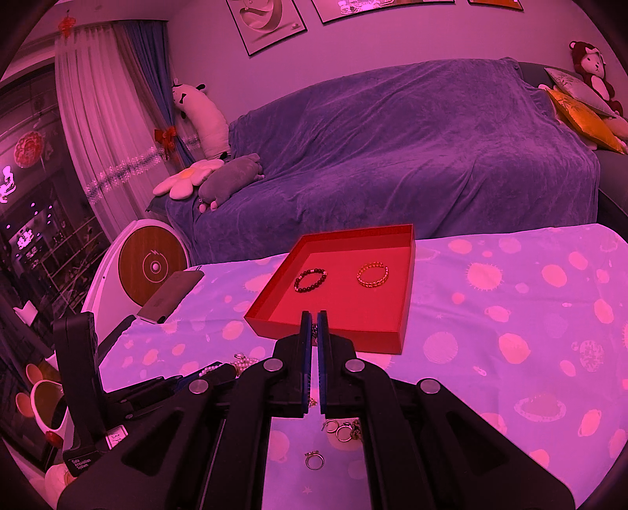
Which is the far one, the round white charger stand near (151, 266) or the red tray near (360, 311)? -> The round white charger stand.
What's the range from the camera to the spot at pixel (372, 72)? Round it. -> 112 cm.
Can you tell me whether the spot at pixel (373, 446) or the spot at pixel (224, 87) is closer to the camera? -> The spot at pixel (373, 446).
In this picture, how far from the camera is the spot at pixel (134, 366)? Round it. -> 39 cm.
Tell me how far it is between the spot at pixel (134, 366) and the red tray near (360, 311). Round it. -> 50 cm.
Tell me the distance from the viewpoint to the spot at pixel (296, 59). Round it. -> 127 cm.
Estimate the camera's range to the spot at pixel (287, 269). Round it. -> 47 cm.
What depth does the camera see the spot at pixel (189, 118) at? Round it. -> 161 cm.
